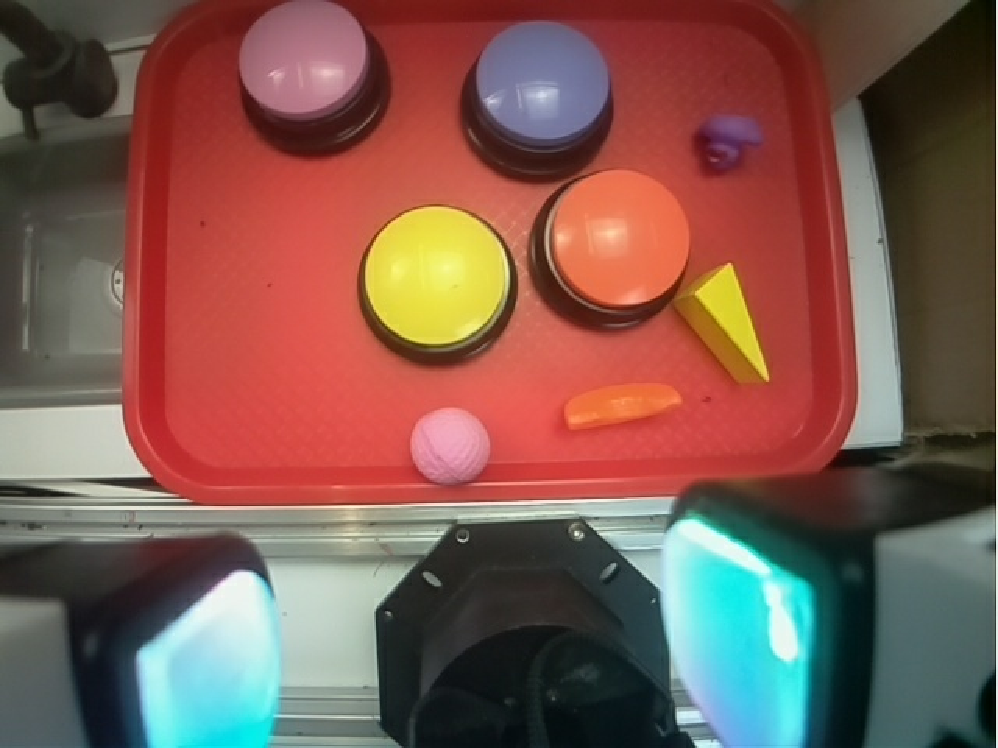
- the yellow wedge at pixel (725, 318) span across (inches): 1.1
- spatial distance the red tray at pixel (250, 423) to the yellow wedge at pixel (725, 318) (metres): 0.263
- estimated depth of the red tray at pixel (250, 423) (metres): 0.285
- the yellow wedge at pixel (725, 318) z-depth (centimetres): 26.3
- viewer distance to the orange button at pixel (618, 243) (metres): 0.258
